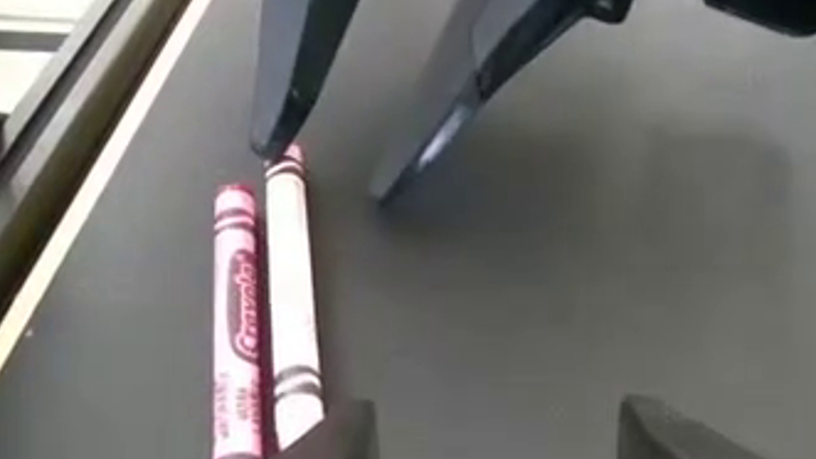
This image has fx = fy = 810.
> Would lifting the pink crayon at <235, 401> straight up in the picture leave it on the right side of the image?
no
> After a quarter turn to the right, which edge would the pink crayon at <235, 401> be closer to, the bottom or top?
top
